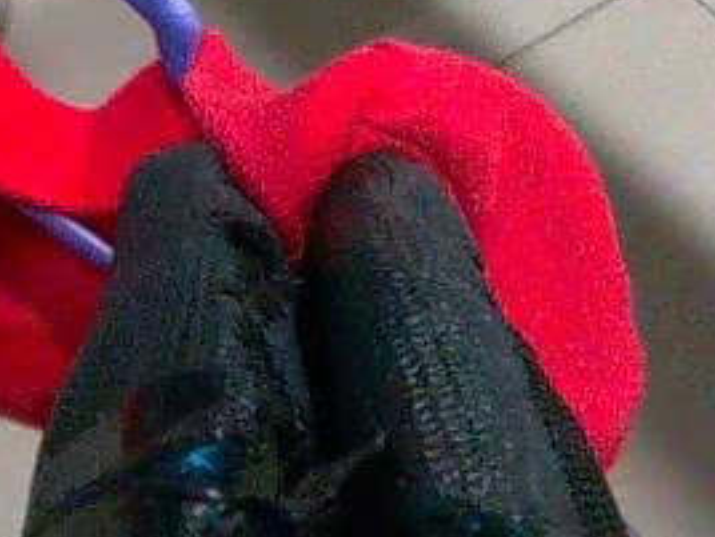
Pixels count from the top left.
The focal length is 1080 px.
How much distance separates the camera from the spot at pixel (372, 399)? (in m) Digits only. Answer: 0.066
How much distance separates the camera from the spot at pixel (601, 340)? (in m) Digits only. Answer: 0.111
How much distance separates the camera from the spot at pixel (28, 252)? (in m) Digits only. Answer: 0.120
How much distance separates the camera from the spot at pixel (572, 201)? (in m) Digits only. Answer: 0.110
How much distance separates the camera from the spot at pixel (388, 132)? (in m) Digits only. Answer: 0.090
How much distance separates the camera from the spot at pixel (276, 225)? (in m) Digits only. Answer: 0.082
